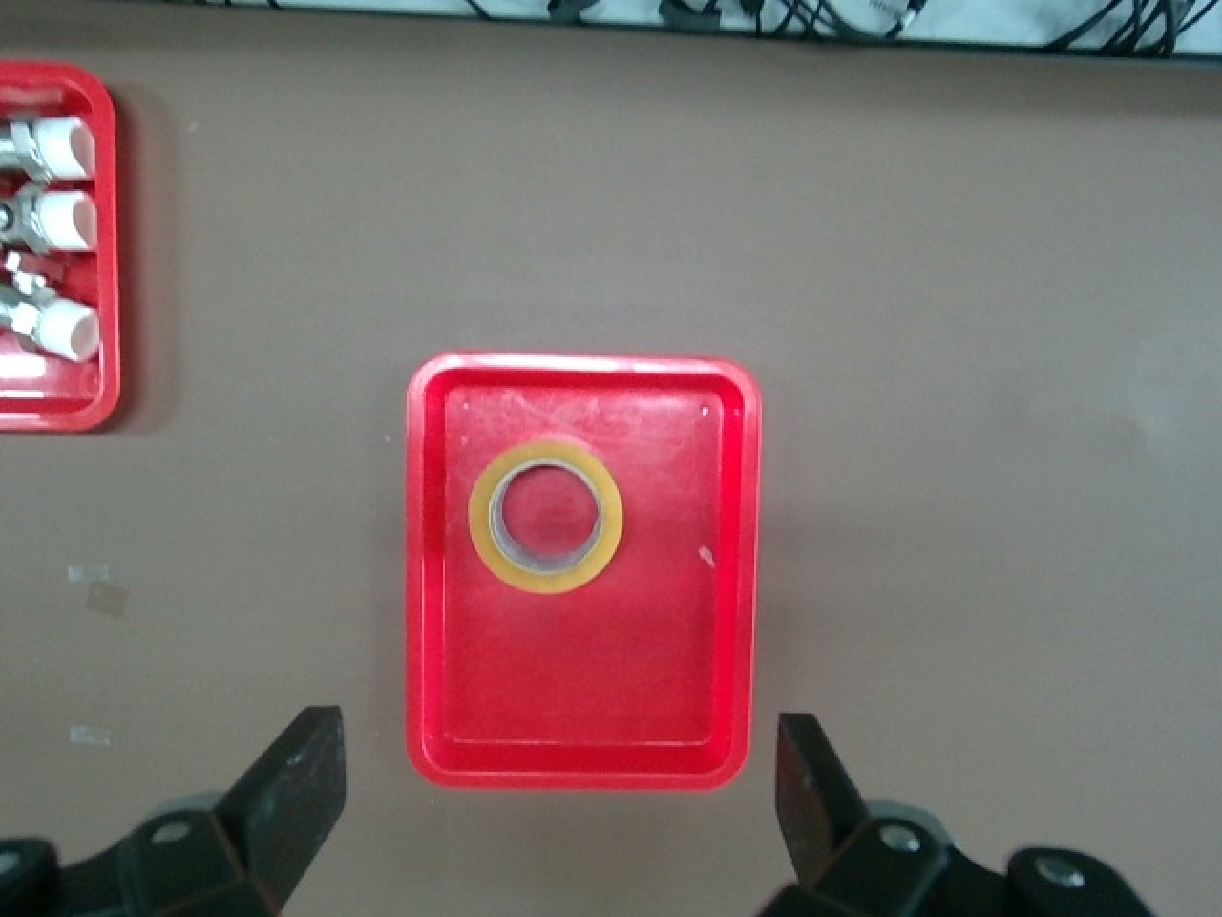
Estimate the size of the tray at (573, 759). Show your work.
Actual size ≈ 33.3 cm
Opposite edges: (583, 356), (583, 789)
Size in pixels = 789 − 356 = 433 px
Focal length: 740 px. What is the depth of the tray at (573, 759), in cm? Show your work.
Distance = focal length × actual size ÷ size in pixels = 740 × 33.3 ÷ 433 = 56.9 cm
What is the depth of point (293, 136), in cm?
56.7
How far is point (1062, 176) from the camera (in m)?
0.580
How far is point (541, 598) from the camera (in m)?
0.590
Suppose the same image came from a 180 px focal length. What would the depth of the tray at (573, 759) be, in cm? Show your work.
Distance = focal length × actual size ÷ size in pixels = 180 × 33.3 ÷ 433 = 13.8 cm
